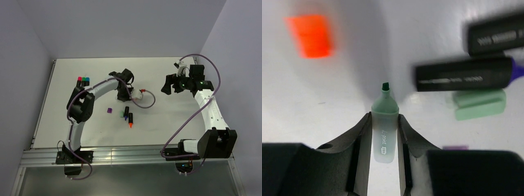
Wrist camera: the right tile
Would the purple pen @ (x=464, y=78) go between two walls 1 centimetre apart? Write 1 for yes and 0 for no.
0
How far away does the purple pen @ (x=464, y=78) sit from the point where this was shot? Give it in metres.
Approximately 0.130 metres.
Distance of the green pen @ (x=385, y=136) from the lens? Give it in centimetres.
Roughly 14.7 centimetres.
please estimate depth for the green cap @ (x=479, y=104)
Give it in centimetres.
Around 14.2 centimetres.
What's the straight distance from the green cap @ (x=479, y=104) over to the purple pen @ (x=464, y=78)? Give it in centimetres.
Approximately 3.1 centimetres.
